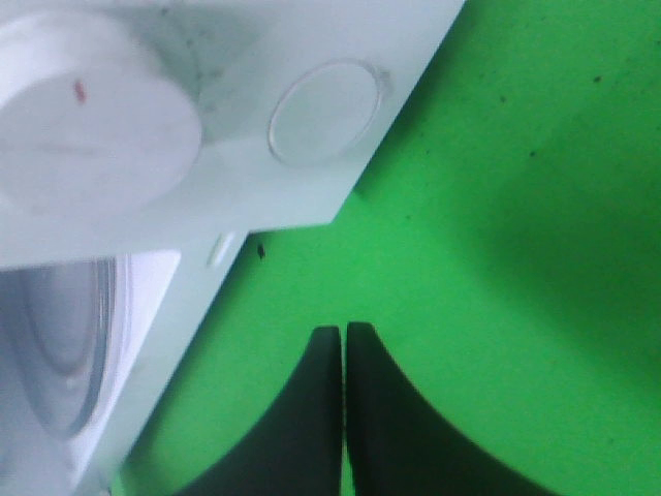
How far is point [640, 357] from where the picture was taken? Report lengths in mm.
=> 126 mm
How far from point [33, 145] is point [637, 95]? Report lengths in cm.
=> 12.7 cm
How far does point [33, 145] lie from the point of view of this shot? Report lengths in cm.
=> 7.9 cm
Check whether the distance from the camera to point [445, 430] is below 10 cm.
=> Yes
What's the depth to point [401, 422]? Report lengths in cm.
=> 7.8 cm
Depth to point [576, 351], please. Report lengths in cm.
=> 13.7 cm
